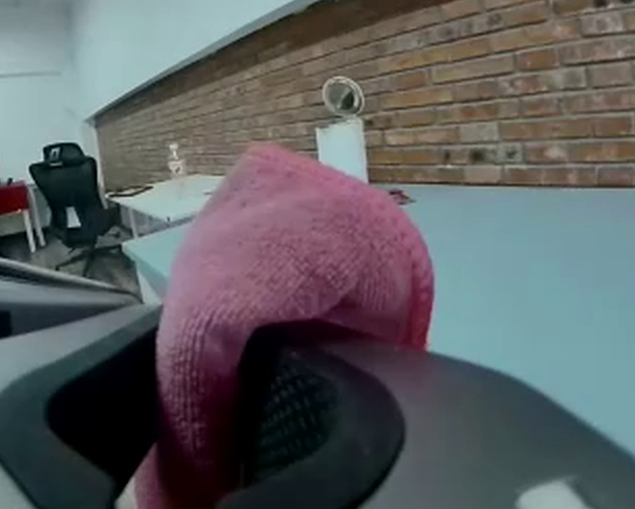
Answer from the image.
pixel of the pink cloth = (294,253)
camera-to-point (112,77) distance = 188 cm.
